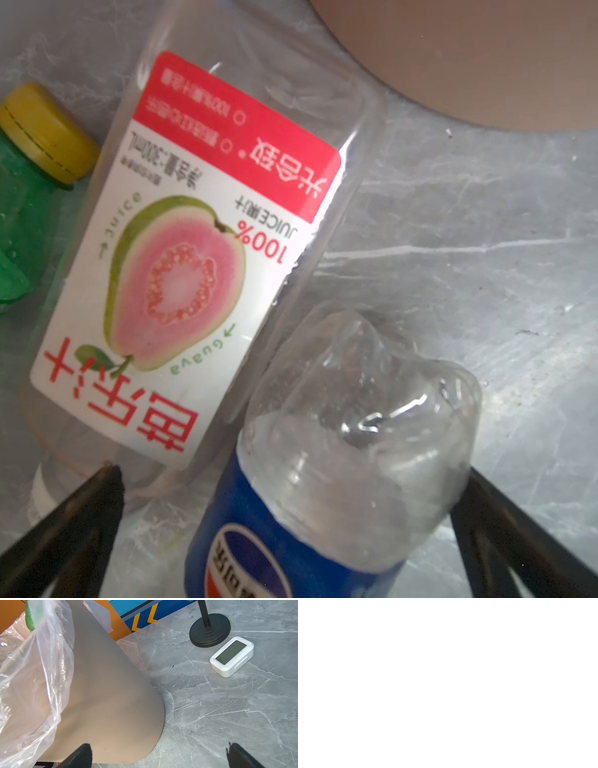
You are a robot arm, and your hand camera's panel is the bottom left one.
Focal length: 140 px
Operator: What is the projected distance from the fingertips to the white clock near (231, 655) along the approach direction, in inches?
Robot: 8.9 inches along the approach axis.
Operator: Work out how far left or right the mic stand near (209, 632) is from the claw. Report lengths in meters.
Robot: 0.143 meters to the right, roughly.
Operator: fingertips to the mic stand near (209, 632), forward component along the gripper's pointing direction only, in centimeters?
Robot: About 32.8 centimeters.
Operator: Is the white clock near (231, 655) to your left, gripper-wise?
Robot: No.
